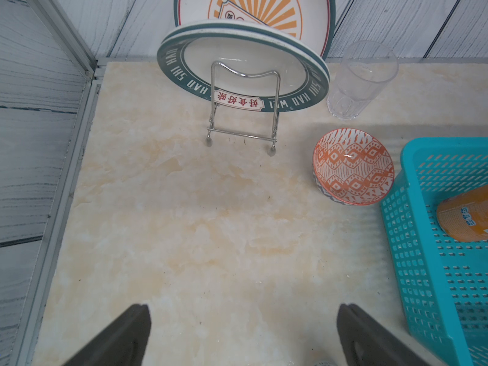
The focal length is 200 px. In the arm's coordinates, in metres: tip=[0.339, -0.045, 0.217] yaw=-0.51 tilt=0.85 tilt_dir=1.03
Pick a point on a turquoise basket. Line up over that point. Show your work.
Turquoise basket: pixel (459, 281)
Going straight down, the gripper lands at: (233, 290)
Gap right in the picture: about 0.329 m
Gap up in the picture: about 0.011 m
Picture right, in the arm's axes = (cos(yaw), sin(yaw)) = (cos(-0.51), sin(-0.51)) = (0.873, -0.488)
Picture up, in the arm's axes = (-sin(yaw), cos(yaw)) = (0.488, 0.873)
Move = gap right * picture right + gap up * picture up = 0.329 * (0.873, -0.488) + 0.011 * (0.488, 0.873) = (0.293, -0.151) m
New position = tip + move = (0.339, -0.045) + (0.293, -0.151) = (0.632, -0.196) m
Distance to move = sqrt(0.293^2 + (-0.151)^2) = 0.330 m
Lined up to begin with (within 0.02 m)? 0.330 >= 0.02, so no
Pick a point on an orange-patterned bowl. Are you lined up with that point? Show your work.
Orange-patterned bowl: pixel (353, 163)
Going straight down, the gripper lands at: (233, 290)
Gap right in the picture: about 0.195 m
Gap up in the picture: about 0.179 m
Picture right, in the arm's axes = (cos(yaw), sin(yaw)) = (cos(-0.51), sin(-0.51)) = (0.873, -0.488)
Picture up, in the arm's axes = (-sin(yaw), cos(yaw)) = (0.488, 0.873)
Move = gap right * picture right + gap up * picture up = 0.195 * (0.873, -0.488) + 0.179 * (0.488, 0.873) = (0.258, 0.061) m
New position = tip + move = (0.339, -0.045) + (0.258, 0.061) = (0.597, 0.016) m
Distance to move = sqrt(0.258^2 + 0.061^2) = 0.265 m
Lined up (within 0.02 m)? 0.265 >= 0.02, so no
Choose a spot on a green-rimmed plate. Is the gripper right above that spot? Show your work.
Green-rimmed plate: pixel (247, 56)
Going straight down, the gripper lands at: (233, 290)
Gap right in the picture: about 0.012 m
Gap up in the picture: about 0.226 m
Picture right, in the arm's axes = (cos(yaw), sin(yaw)) = (cos(-0.51), sin(-0.51)) = (0.873, -0.488)
Picture up, in the arm's axes = (-sin(yaw), cos(yaw)) = (0.488, 0.873)
Move = gap right * picture right + gap up * picture up = 0.012 * (0.873, -0.488) + 0.226 * (0.488, 0.873) = (0.121, 0.191) m
New position = tip + move = (0.339, -0.045) + (0.121, 0.191) = (0.460, 0.146) m
Distance to move = sqrt(0.121^2 + 0.191^2) = 0.226 m
Lined up (within 0.02 m)? 0.226 >= 0.02, so no
